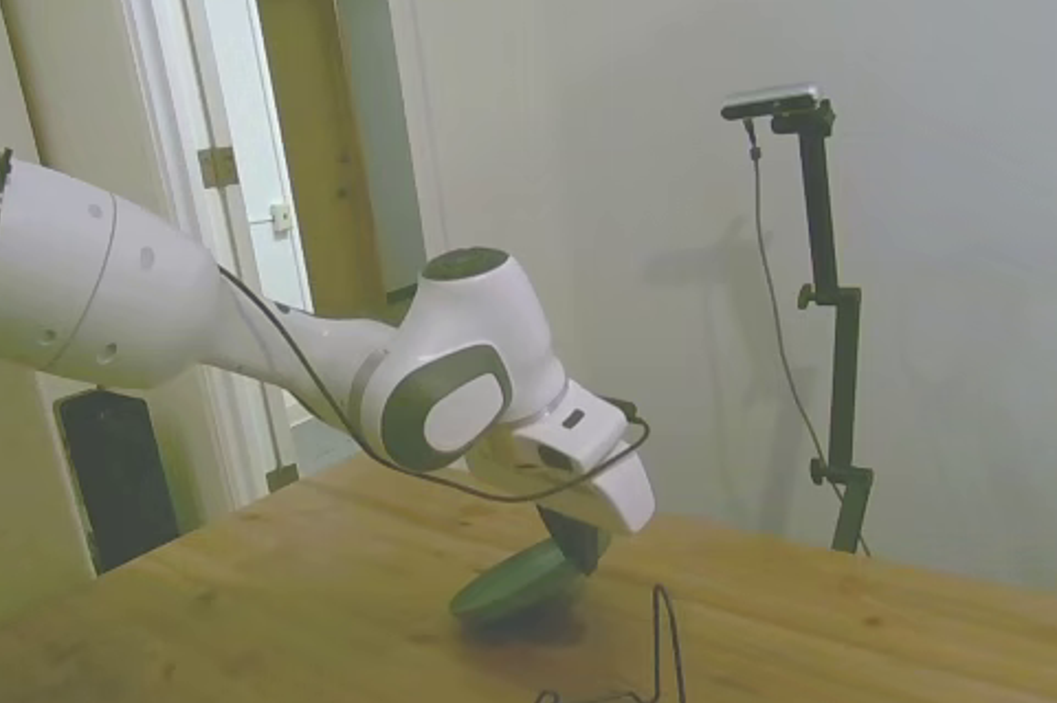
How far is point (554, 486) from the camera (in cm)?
74.6
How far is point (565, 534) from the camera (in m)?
0.805
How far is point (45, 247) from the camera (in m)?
0.435
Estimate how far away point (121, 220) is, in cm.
46.8
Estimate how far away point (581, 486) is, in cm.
72.1
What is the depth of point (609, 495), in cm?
68.3
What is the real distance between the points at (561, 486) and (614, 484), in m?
0.067
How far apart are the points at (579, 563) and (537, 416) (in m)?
0.204
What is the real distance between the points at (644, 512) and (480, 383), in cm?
19.1
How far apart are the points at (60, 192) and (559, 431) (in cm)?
39.3
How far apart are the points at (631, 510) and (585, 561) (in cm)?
13.6
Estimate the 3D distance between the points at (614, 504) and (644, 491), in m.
0.033
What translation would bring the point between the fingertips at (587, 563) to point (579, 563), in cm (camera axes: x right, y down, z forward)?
-1.0, -0.3, -1.4
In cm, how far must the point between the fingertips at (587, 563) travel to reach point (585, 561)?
2.5
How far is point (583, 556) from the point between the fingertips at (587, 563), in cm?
3.2
